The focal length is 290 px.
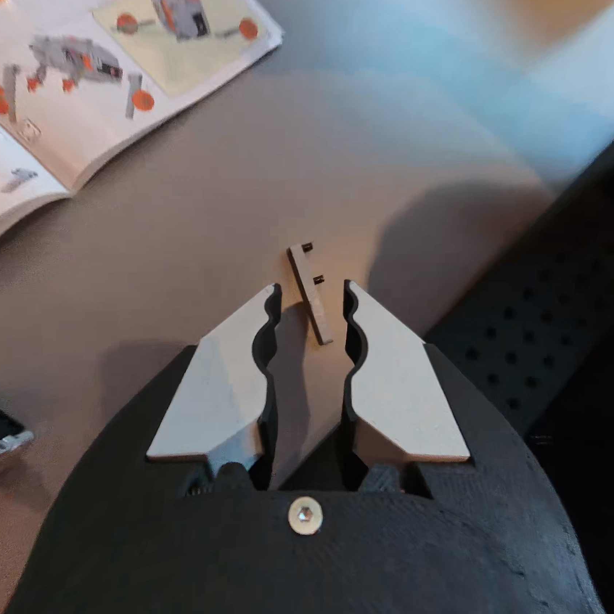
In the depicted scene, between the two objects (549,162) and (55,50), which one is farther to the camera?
(549,162)

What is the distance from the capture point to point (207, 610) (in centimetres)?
4.0

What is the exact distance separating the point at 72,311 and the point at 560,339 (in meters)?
0.331

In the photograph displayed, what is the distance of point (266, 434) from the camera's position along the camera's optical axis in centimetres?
7.3

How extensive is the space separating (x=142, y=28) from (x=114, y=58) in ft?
0.098

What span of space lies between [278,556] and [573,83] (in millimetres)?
397

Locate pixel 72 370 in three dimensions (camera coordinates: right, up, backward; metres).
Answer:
(-0.141, -0.039, -0.179)

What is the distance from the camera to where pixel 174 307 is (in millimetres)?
191

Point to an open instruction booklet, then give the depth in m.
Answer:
[90, 77], 0.186 m

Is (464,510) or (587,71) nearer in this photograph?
(464,510)

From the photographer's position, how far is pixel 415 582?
42 mm

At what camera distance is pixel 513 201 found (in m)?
0.237

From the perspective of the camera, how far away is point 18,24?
7.18 inches

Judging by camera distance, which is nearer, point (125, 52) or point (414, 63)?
point (125, 52)

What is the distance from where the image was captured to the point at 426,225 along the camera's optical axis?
224 mm

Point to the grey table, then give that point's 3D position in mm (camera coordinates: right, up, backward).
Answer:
[229, 208], at (-52, 66, -202)

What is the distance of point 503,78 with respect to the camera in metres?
0.245

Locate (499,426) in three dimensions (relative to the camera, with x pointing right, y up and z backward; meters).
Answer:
(0.045, -0.028, -0.067)

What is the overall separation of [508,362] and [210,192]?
23.8 centimetres
